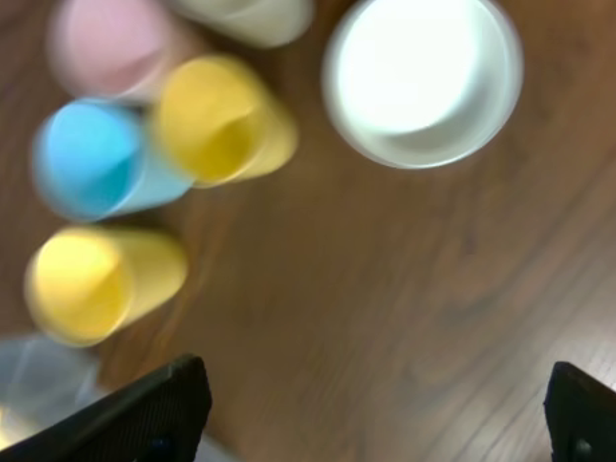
<question>If a right-to-left scan line sweeps across the photo, does it pass the gripper before or after the blue cup seen at <102, 176>?</question>
<answer>Before</answer>
<question>Is the claim 'the yellow cup seen at <105, 273> is not on the right side of the photo' correct?</question>
<answer>Yes</answer>
<question>Would the NumPy slice img[:, img.shape[1] // 2:] include the blue cup seen at <102, 176>?</question>
<answer>No</answer>
<question>Which half of the picture would contain the yellow cup seen at <105, 273>, right or left, after a flip that keeps the top and bottom edges where they are?</question>
<answer>Right</answer>
<question>Picture a shutter sliding up over the image from the bottom. Which gets covered first: the yellow cup seen at <105, 273> or the blue cup seen at <102, 176>?</question>
<answer>The yellow cup</answer>
